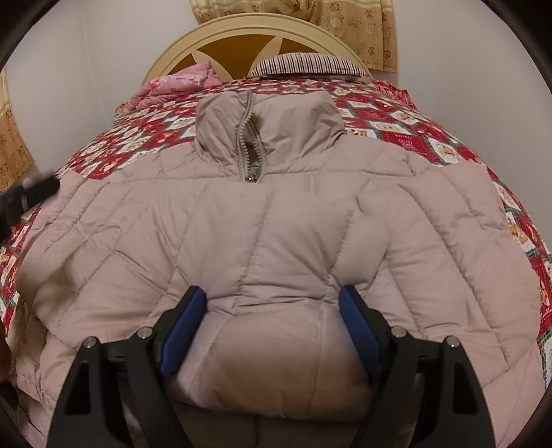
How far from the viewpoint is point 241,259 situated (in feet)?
0.36

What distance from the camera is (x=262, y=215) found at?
120mm

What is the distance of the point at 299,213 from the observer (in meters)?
0.12

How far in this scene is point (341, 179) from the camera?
17.6 centimetres

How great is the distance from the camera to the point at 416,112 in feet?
1.68

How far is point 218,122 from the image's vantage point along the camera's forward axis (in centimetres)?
20.7

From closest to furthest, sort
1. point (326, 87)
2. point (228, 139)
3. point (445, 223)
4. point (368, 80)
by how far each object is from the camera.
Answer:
1. point (445, 223)
2. point (228, 139)
3. point (326, 87)
4. point (368, 80)

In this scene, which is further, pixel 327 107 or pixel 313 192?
pixel 327 107

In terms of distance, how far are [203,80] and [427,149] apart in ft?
3.91

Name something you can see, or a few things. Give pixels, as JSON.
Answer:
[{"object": "cream wooden headboard", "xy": [242, 38]}]

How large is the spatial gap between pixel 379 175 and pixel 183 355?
20.8cm

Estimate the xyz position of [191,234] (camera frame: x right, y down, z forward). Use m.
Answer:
(-0.047, 0.000, 0.120)

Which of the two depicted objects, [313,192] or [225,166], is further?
[225,166]

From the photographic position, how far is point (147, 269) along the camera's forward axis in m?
0.11

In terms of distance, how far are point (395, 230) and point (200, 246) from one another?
0.377 feet

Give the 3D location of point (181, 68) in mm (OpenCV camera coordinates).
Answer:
(-673, -1254, 1123)

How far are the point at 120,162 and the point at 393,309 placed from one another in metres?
0.46

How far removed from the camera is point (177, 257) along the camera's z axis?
11.5cm
